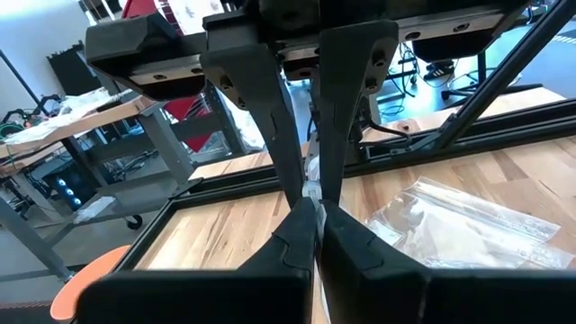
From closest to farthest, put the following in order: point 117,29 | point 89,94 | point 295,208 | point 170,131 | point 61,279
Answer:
point 295,208
point 117,29
point 170,131
point 89,94
point 61,279

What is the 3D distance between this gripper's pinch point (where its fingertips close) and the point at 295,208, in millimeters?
17

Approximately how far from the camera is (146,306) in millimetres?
34

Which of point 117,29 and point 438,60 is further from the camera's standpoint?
point 438,60

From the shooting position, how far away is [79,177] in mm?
2925

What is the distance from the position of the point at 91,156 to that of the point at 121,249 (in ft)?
5.976

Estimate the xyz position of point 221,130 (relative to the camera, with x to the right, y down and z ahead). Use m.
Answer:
(-0.420, -0.212, 1.799)

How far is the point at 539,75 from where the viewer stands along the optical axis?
215.4cm

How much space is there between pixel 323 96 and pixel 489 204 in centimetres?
33.4

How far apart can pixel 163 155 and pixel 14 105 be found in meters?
3.863

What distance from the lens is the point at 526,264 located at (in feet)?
0.889

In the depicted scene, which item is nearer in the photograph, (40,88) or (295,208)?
(295,208)

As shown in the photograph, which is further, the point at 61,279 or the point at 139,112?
the point at 61,279

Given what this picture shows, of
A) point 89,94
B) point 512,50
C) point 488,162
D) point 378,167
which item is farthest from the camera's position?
point 89,94

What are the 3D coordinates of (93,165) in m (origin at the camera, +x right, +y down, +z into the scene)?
(-1.445, 0.005, 2.123)

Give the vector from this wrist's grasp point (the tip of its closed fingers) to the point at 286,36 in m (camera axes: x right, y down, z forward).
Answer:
(-0.012, -0.074, 0.016)

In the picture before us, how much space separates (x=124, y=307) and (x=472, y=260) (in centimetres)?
33.8

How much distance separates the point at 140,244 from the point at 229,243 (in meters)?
0.174

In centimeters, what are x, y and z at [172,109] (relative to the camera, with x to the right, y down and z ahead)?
(-100.2, -46.9, 247.7)

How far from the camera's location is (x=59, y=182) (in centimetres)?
290.1

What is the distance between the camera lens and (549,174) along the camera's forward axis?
356 millimetres

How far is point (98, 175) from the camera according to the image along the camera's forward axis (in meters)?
2.171

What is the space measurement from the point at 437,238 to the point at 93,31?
0.354 m

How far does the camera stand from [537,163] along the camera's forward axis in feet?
1.242

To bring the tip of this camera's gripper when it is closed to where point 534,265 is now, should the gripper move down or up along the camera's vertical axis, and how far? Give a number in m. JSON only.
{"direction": "down", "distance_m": 0.075}

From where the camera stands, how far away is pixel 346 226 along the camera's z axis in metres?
0.080

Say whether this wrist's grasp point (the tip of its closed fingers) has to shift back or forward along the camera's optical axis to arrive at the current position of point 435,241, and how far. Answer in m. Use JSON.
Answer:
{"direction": "forward", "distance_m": 0.217}
